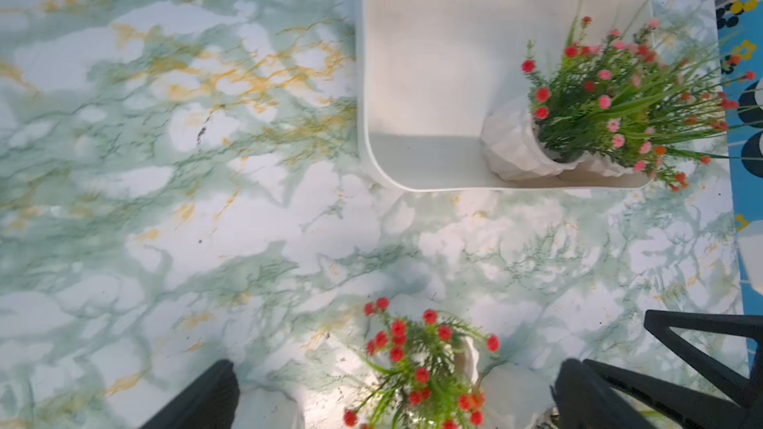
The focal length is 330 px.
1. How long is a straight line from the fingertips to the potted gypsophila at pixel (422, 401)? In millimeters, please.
154 millimeters
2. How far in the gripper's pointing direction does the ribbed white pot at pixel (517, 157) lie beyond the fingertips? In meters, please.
0.267 meters
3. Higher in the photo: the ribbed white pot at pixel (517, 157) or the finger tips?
the ribbed white pot at pixel (517, 157)
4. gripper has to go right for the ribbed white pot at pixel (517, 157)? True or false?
true
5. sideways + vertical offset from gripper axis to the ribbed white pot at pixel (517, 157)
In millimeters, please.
137 millimeters to the right, 41 millimeters down
